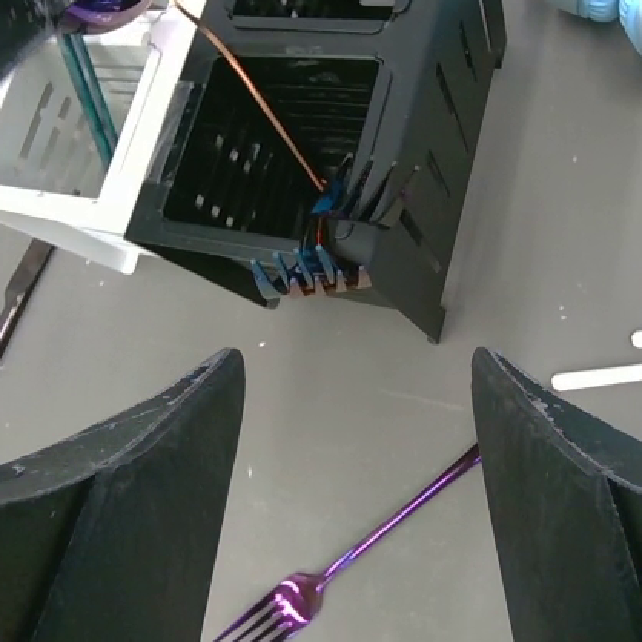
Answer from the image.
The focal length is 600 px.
[request] Would you need to slide right to line up with the purple fork near <274, 619>?
(A) Yes
(B) No
[reply] B
[request] Teleop check — nudging the hand 6.6 centimetres forward, would it still be short of the white box near <31, 174>?
(A) Yes
(B) No
[reply] A
[request] does the dark serrated knife near <22, 284> fall within 10 centimetres of gripper tips
(A) Yes
(B) No
[reply] B
[request] Horizontally speaking, is the white box near <31, 174> right of the tool tip?
(A) No
(B) Yes
[reply] A
